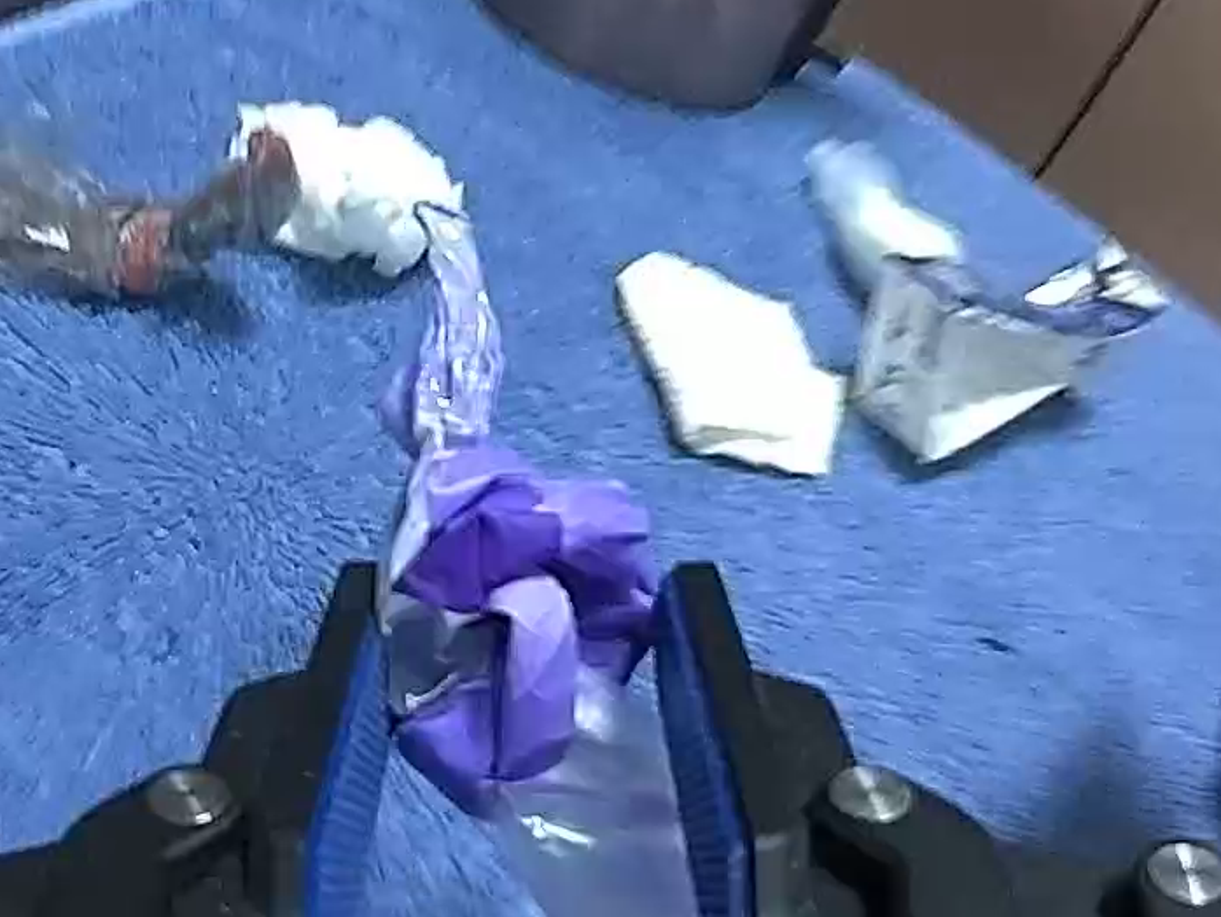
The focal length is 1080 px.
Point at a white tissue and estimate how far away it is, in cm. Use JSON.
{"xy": [366, 179], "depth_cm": 28.2}
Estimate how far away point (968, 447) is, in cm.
33.1
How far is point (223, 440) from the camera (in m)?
0.239
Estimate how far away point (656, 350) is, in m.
0.301
